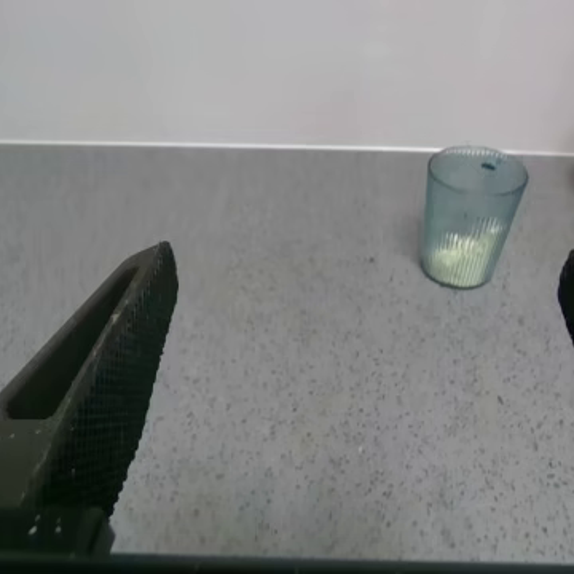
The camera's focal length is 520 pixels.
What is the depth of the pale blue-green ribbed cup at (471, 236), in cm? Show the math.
True size ≈ 12.8 cm
Opposite edges: (468, 287), (479, 147)
Size in pixels = √((479 - 468)² + (287 - 147)²) = 140 px
Depth = focal length · true size / size in pixels = 520 · 12.8 / 140 = 47.5 cm
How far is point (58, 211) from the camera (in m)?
0.59
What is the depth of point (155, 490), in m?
0.34
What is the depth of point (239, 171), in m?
0.66
